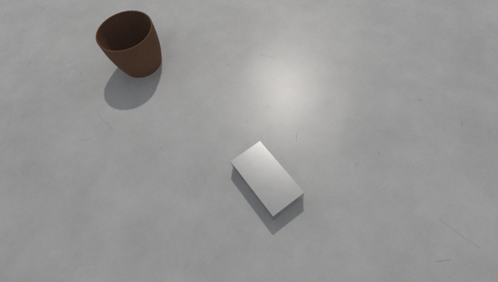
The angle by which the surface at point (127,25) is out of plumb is 5°.
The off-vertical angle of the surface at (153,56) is 9°.
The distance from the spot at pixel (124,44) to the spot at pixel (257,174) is 0.23 m.
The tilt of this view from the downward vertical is 28°.
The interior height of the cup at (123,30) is 0.05 m.
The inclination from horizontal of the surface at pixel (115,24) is 88°.
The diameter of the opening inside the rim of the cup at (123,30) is 0.06 m.
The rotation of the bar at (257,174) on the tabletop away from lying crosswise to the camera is 54°.
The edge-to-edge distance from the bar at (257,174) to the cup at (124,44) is 0.15 m.
